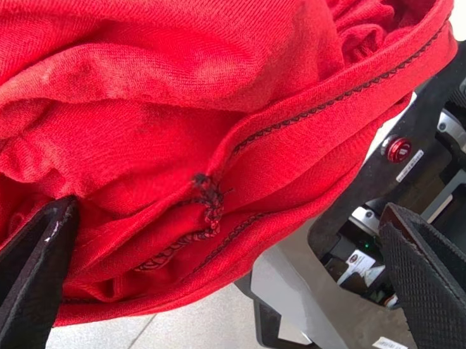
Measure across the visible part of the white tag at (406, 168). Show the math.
Actual size ≈ 4.0 cm
Opposite edges: (397, 181), (422, 150)
Apparent size = sqrt((422 - 397)^2 + (181 - 150)^2) = 40 px
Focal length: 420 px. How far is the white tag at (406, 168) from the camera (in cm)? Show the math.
Distance from the camera = focal length * actual size / apparent size = 420 * 4.0 / 40 = 42.0 cm
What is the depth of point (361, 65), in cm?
11.0
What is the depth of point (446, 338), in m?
0.085
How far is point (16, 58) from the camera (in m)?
0.089
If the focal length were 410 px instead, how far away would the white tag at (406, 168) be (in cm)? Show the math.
Distance from the camera = focal length * actual size / apparent size = 410 * 4.0 / 40 = 41.0 cm
